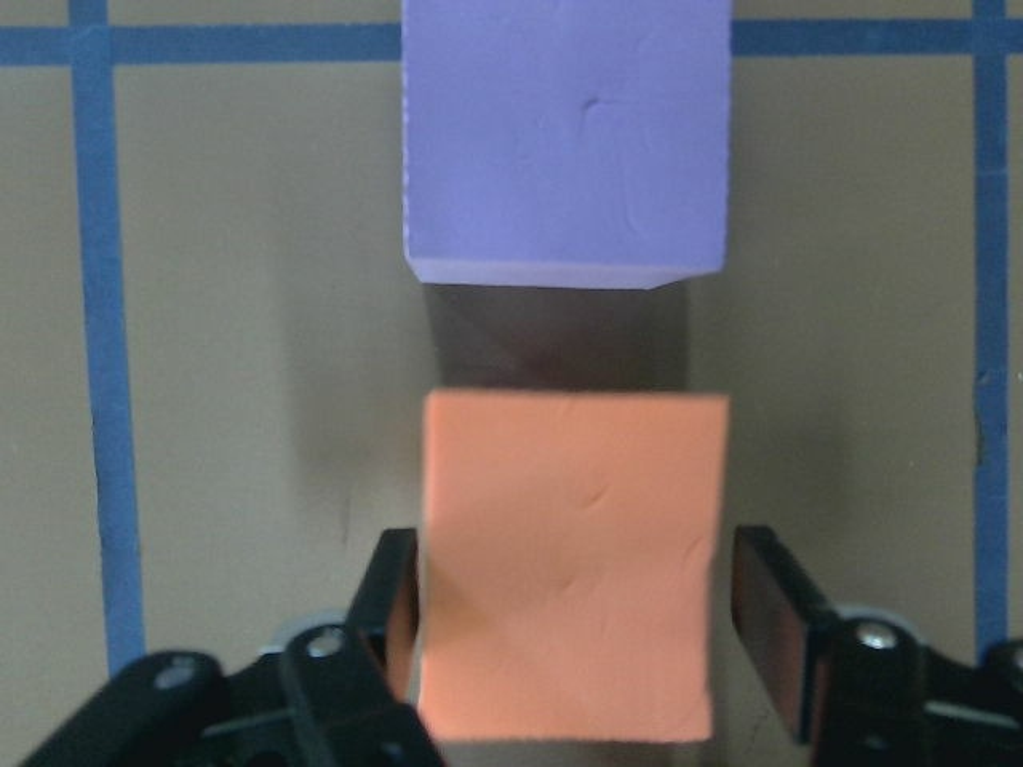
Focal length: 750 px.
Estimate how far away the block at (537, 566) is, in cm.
14.6
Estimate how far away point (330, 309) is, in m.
0.200
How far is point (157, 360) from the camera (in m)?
0.198
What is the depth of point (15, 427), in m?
0.196
